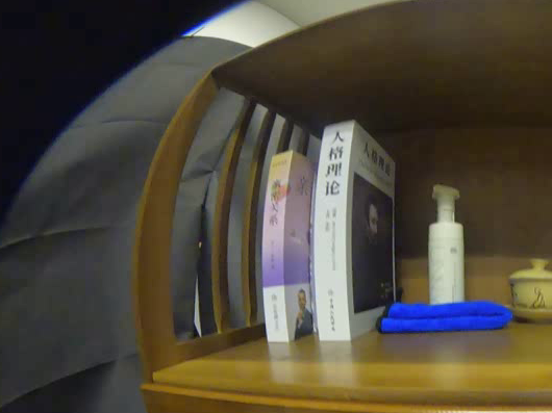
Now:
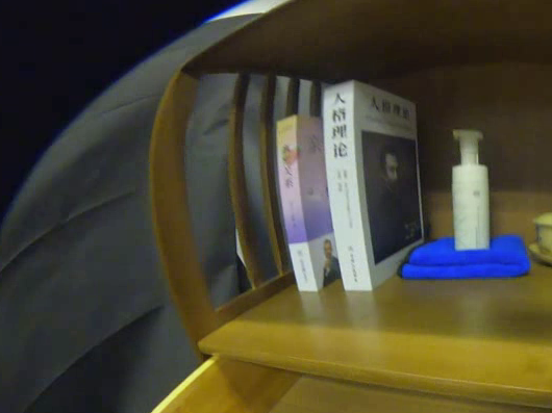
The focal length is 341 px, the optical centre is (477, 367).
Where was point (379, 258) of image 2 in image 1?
[358, 309]
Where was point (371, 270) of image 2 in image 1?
[350, 319]
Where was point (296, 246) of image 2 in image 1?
[271, 289]
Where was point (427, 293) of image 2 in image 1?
[407, 345]
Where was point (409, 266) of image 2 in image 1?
[388, 320]
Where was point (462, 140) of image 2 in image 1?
[440, 197]
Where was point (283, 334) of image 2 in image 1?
[255, 368]
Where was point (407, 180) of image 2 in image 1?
[385, 237]
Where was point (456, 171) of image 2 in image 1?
[433, 228]
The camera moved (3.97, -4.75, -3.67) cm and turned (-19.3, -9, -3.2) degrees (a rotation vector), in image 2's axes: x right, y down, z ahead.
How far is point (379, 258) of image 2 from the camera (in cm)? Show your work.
In image 1: (358, 309)
Lens distortion: too large to triangulate
Depth ≈ 33.3 cm
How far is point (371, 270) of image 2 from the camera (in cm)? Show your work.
In image 1: (350, 319)
Lens distortion: too large to triangulate
Depth ≈ 32.1 cm
